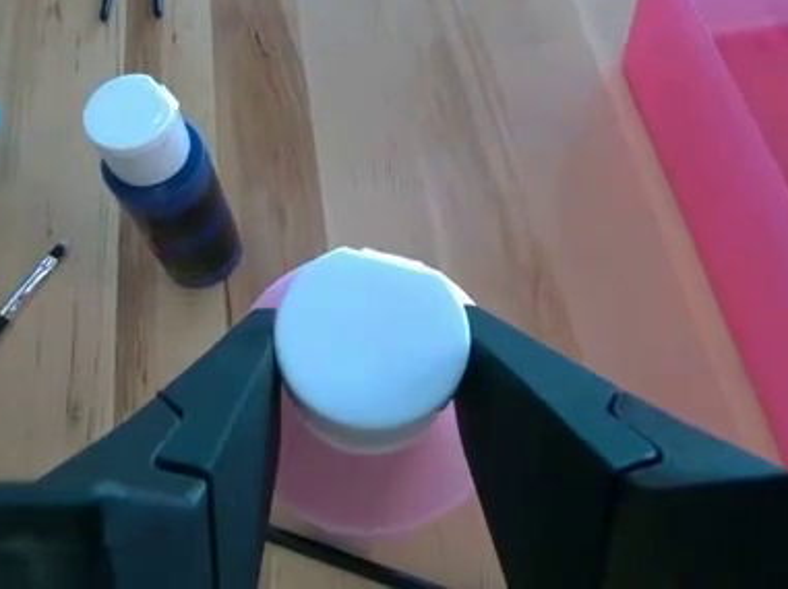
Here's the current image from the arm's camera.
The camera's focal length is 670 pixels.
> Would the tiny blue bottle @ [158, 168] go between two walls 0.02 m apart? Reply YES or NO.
NO
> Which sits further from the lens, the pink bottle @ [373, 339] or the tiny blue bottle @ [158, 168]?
tiny blue bottle
